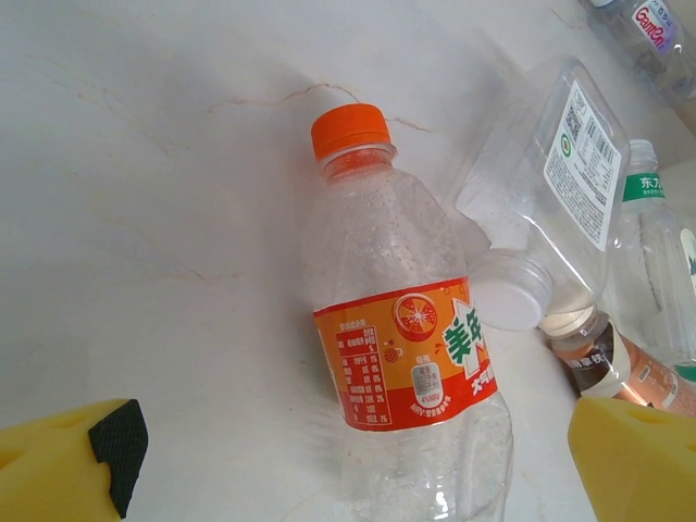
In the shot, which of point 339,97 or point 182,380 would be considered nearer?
point 182,380

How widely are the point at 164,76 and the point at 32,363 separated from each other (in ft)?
0.35

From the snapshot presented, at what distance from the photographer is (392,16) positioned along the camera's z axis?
24.2 cm

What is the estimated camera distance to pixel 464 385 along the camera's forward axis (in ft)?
0.44

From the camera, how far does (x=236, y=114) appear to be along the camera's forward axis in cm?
17.0

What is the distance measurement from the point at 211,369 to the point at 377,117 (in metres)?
0.11

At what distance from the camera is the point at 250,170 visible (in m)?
0.17

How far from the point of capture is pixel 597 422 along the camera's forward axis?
8.2cm

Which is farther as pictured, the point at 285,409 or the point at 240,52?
the point at 240,52

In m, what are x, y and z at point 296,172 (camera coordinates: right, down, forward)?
(-0.022, -0.037, 0.181)

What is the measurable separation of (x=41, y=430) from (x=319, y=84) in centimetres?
17.2

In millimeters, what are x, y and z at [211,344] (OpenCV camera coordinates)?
(-47, 29, 146)

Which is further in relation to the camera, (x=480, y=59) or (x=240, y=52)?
(x=480, y=59)

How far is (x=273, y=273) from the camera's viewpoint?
0.542 feet

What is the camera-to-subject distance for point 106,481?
0.08 metres

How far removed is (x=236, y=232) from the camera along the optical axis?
0.16 meters

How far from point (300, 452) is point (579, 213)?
17.6 centimetres

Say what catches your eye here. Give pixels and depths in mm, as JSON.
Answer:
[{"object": "orange-cap bottle", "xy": [402, 359], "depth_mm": 129}]
